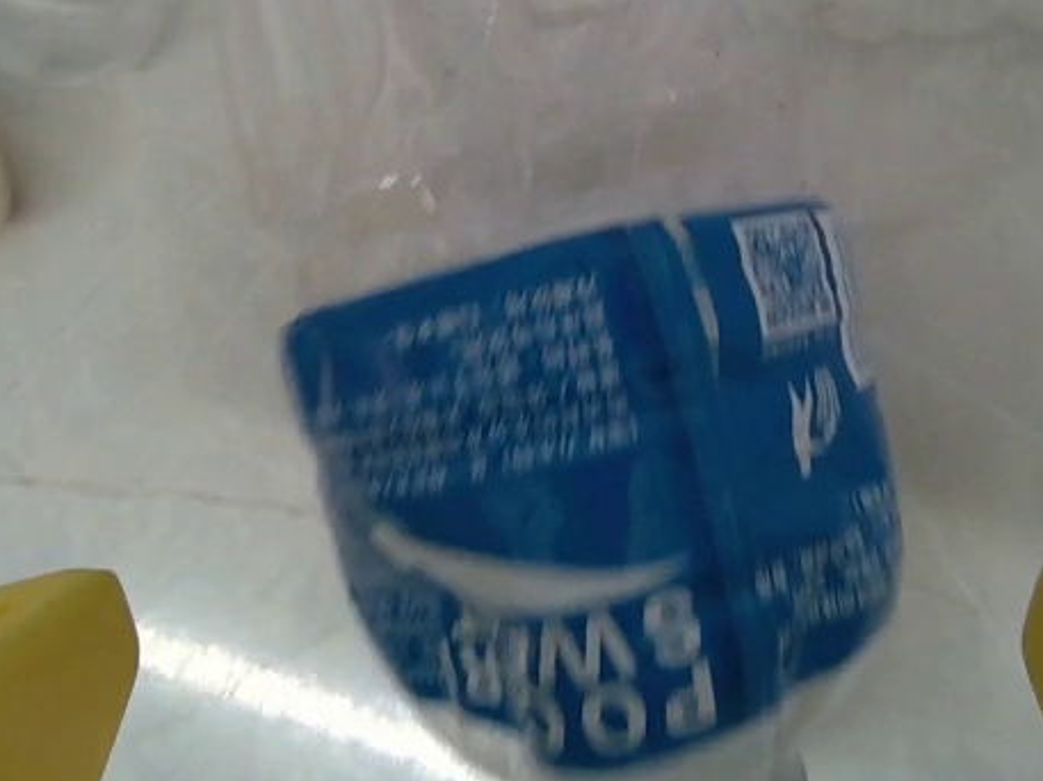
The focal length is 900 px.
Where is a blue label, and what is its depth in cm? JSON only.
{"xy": [601, 444], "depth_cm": 7.9}
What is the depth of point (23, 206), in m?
0.155
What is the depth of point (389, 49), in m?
0.146
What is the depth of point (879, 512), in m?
0.092
